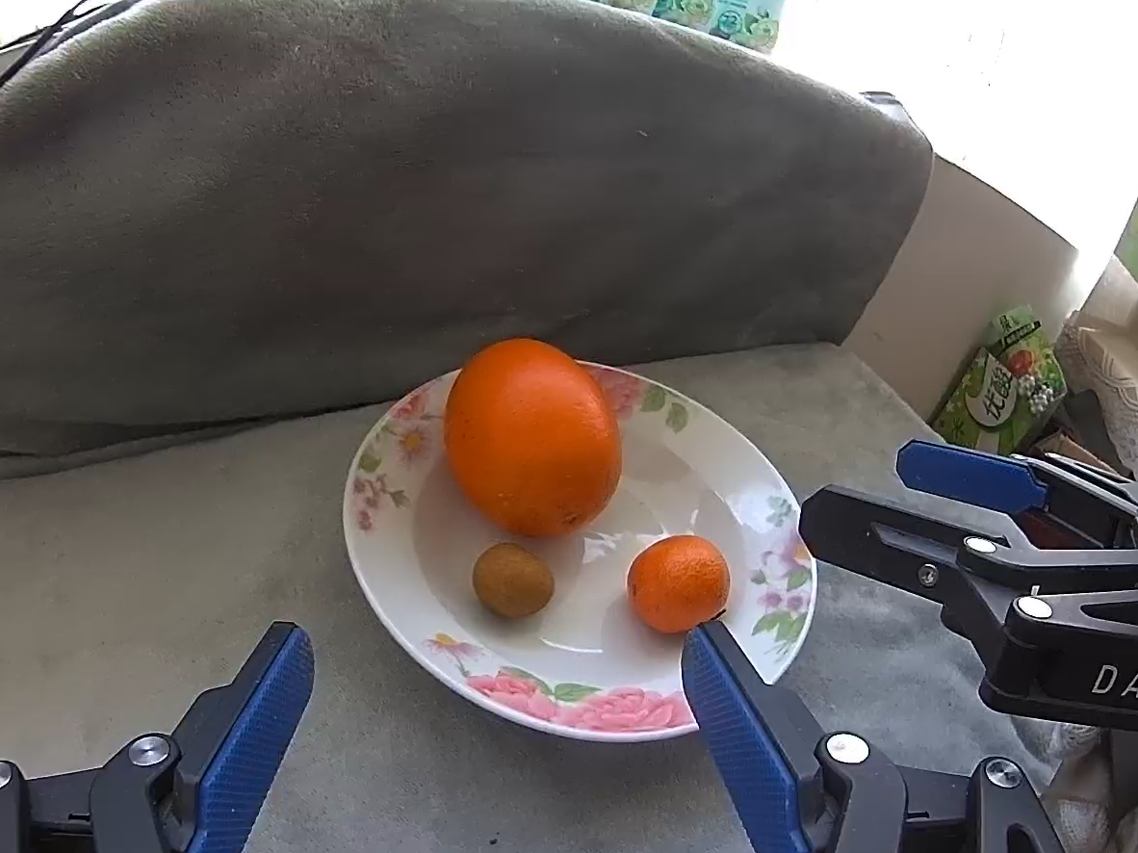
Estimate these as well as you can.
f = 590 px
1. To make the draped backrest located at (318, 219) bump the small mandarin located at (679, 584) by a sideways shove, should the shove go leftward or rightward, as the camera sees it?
Rightward.
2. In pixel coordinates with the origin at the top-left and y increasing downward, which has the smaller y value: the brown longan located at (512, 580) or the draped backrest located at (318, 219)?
The draped backrest.
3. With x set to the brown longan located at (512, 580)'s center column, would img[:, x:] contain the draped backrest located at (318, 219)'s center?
No.
